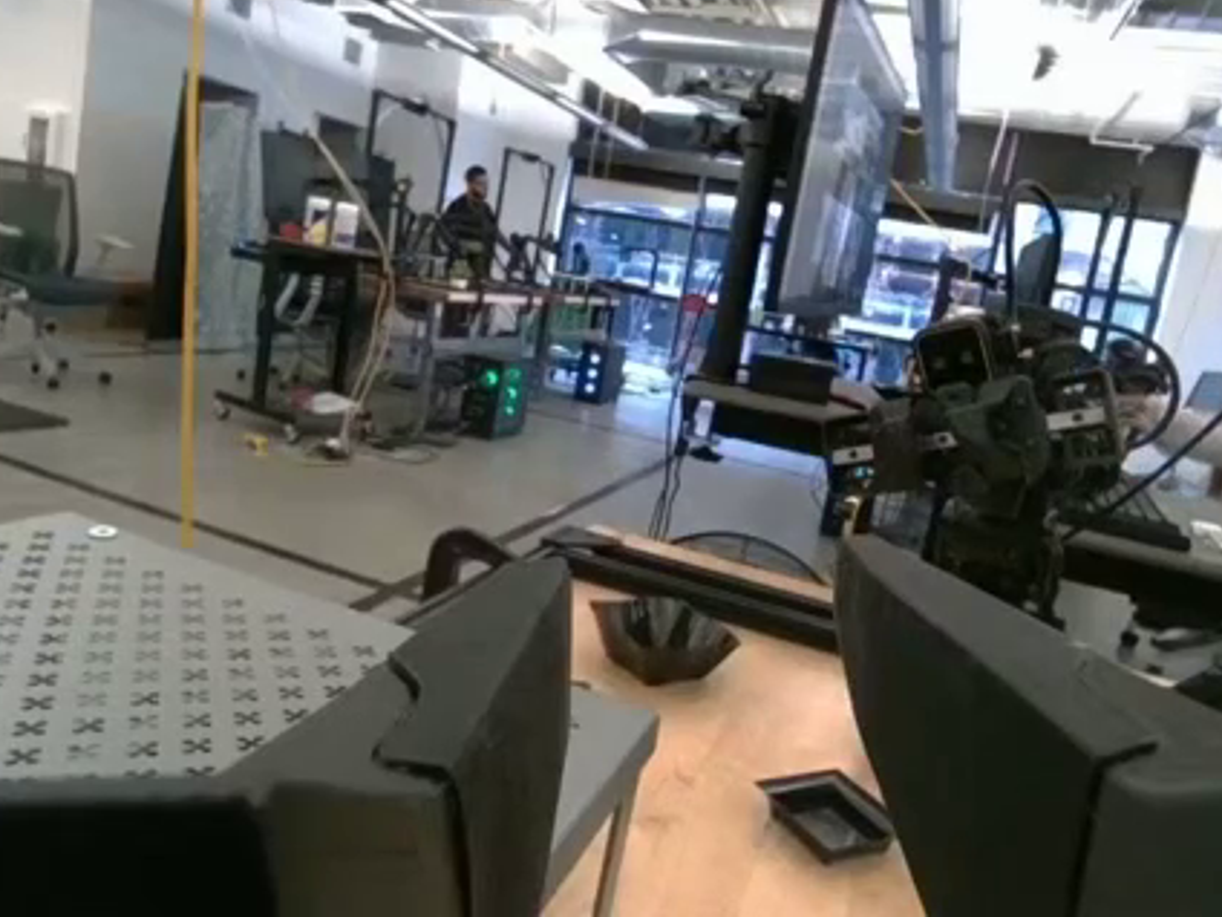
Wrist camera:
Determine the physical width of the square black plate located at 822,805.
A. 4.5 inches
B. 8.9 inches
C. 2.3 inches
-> C.
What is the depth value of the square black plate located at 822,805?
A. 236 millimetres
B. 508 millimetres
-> B.
